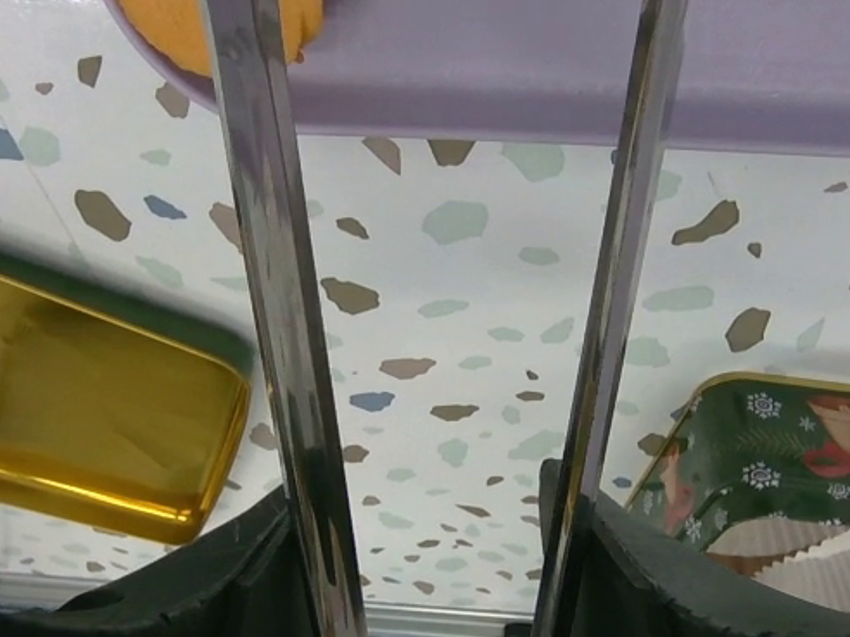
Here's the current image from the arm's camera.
> To tow the lavender tray seen at (818, 61) toward the nearer side edge of the picture, do you pull it left?
1. yes
2. no
2
> Suppose a sheet of paper hides the photo's right half. Would most of the lavender tray seen at (818, 61) be hidden?
1. yes
2. no
1
